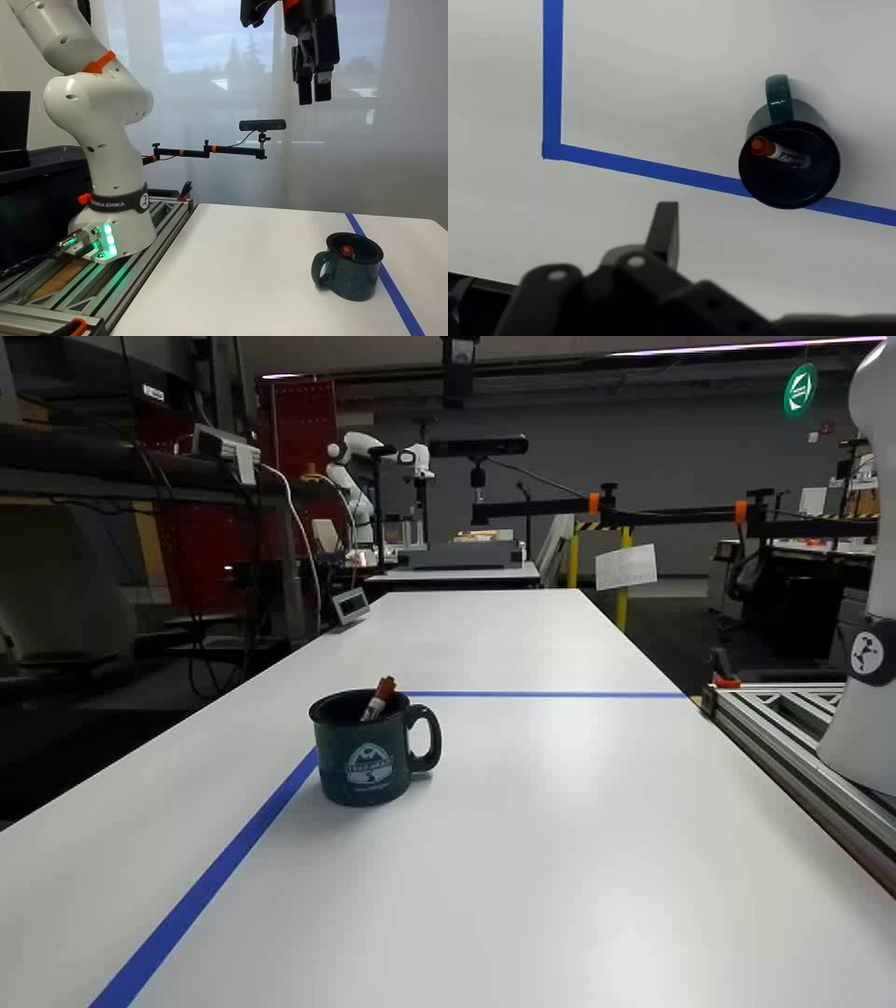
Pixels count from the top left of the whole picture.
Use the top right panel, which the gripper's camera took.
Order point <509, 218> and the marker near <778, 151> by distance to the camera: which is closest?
The marker near <778, 151>.

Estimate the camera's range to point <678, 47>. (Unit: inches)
19.8in.

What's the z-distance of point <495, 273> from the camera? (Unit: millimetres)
722mm.

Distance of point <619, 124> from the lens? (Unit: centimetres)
56.1cm.

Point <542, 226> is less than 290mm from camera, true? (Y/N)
N.

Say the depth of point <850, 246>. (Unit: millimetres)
574mm.

